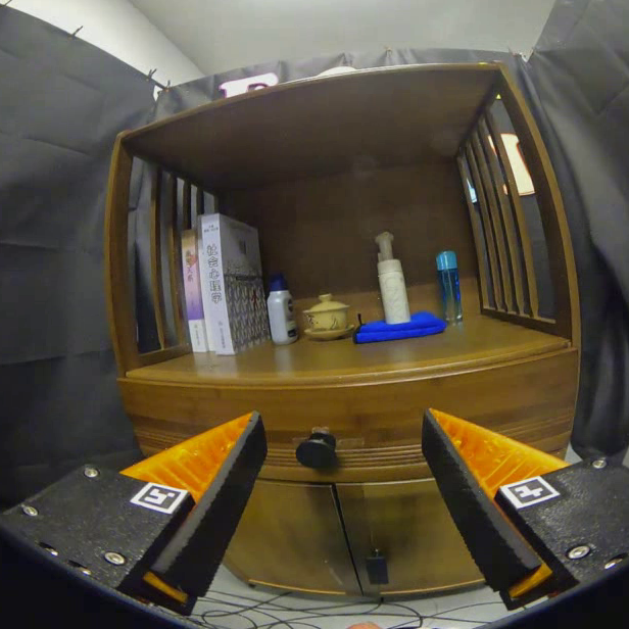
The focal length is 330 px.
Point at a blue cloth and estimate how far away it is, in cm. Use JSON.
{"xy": [426, 324], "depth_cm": 47.7}
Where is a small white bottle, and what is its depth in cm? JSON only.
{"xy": [390, 268], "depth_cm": 57.0}
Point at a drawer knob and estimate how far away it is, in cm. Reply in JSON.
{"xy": [317, 448], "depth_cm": 26.2}
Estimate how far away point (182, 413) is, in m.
0.33
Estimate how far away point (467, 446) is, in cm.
10.9
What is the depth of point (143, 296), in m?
0.97
